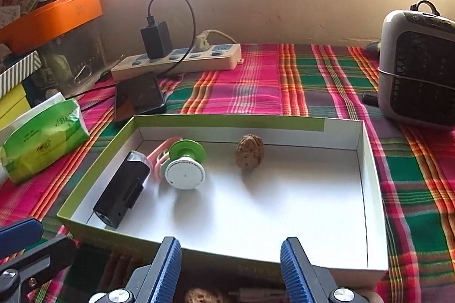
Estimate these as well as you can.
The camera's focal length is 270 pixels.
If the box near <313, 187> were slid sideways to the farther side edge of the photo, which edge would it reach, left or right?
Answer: left
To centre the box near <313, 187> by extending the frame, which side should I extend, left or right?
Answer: right
